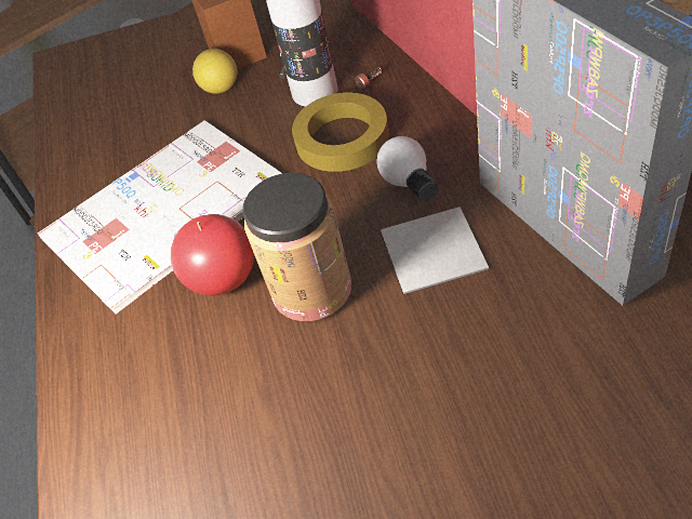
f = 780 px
**Question:** Give the depth of the jar at (297, 245) relative to the camera. No need to be exact.
**Answer:** 68 centimeters.

**Question:** Check if the tile at (433, 250) is closer to camera than the bolt at (367, 78). Reply YES or NO.
**Answer:** YES.

**Question:** From where the camera is, is the point at (145, 82) the more distant one compared to the point at (202, 348)? Reply YES or NO.
**Answer:** YES.

**Question:** Which one is less deep in the scene, the bulb at (407, 167) or the point at (495, 369)?
**Answer:** The point at (495, 369).

